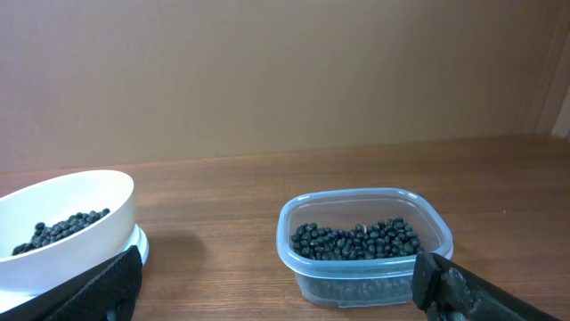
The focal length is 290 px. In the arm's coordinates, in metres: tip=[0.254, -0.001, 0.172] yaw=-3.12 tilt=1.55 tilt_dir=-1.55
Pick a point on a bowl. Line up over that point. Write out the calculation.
Bowl: pixel (82, 192)
Going straight down, the gripper lands: below the picture
Error right in the picture ≈ -0.281 m
Error up in the picture ≈ 0.257 m
Picture right, in the arm's axes = (cos(yaw), sin(yaw)) = (cos(-3.12), sin(-3.12)) = (-1.000, -0.022)
Picture up, in the arm's axes = (-sin(yaw), cos(yaw)) = (0.022, -1.000)
Move = error right × picture right + error up × picture up = -0.281 × (-1.000, -0.022) + 0.257 × (0.022, -1.000) = (0.287, -0.251) m
Goal = tip + move = (0.254, -0.001) + (0.287, -0.251) = (0.541, -0.252) m
Distance to move = √(0.287² + (-0.251)²) = 0.381 m
Lined up before moving (within 0.02 m)? 0.381 ≥ 0.02, so no
